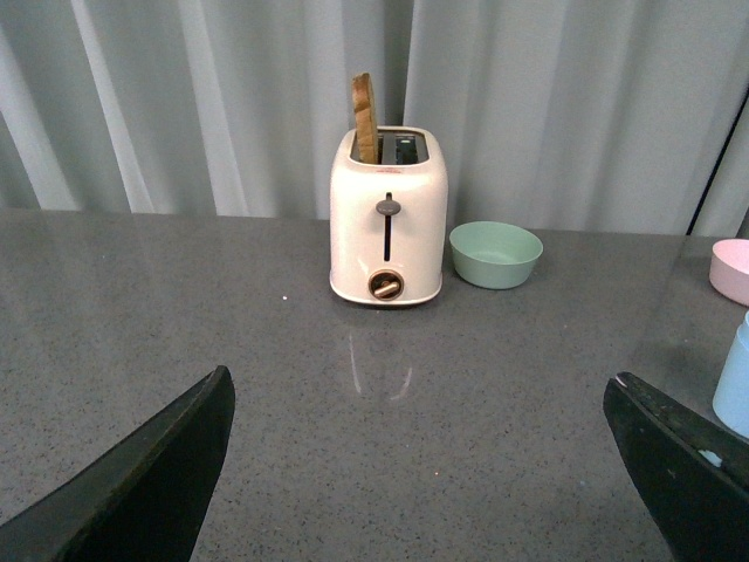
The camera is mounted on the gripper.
Calculate the end-effector-frame translation, excluding approach, that aligns the gripper with the cup seen at (732, 392). Report lengths in cm. A rough figure will do. Answer in JSON. Use signs: + is left and up.
Answer:
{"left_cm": -30, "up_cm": -21}
how far is the cup seen at (732, 392) in front of gripper along the direction its pointing
Report lengths in cm. A rough figure will do. Answer in JSON.
Answer:
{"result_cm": 23}
